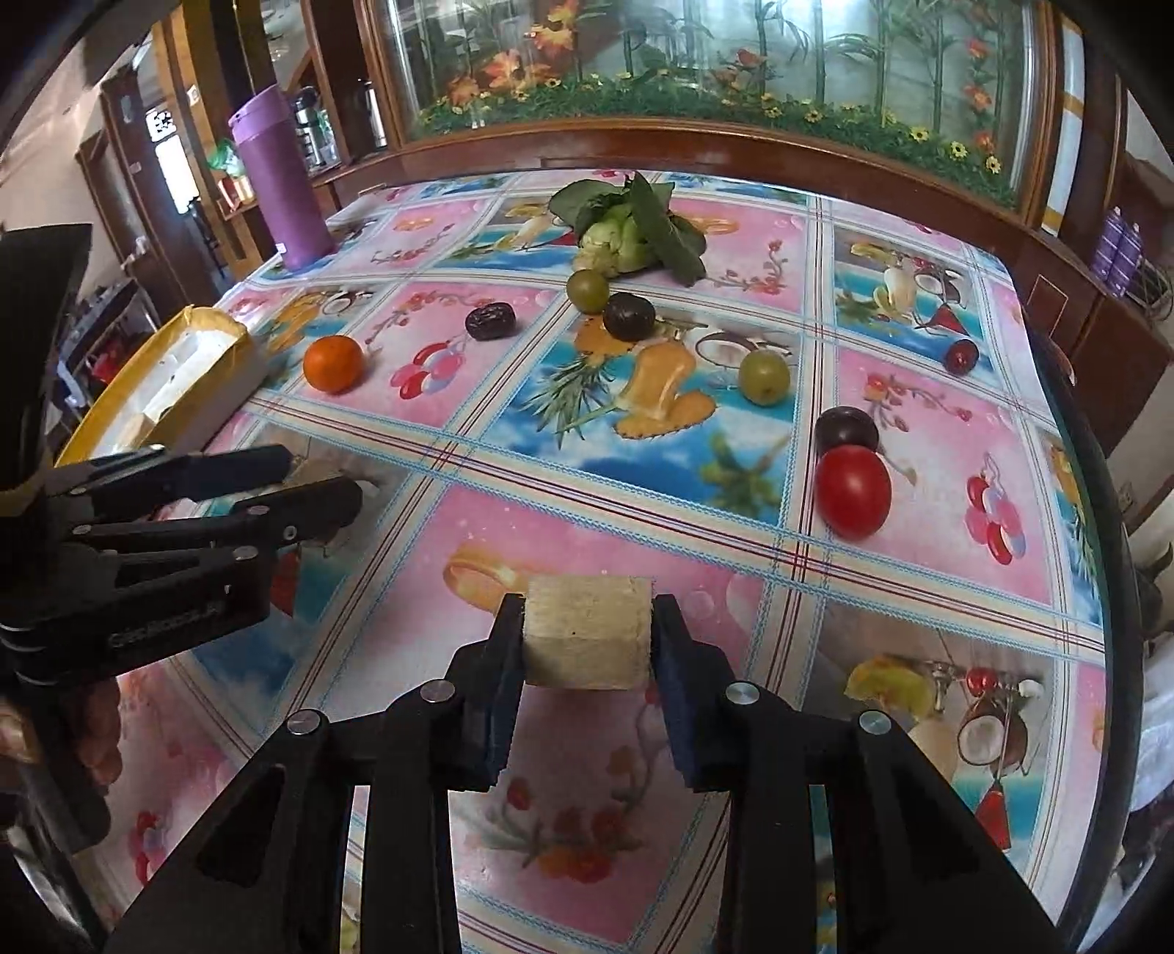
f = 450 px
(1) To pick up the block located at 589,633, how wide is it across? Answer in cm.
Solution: 3.0
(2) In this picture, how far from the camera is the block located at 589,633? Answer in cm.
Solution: 10.0
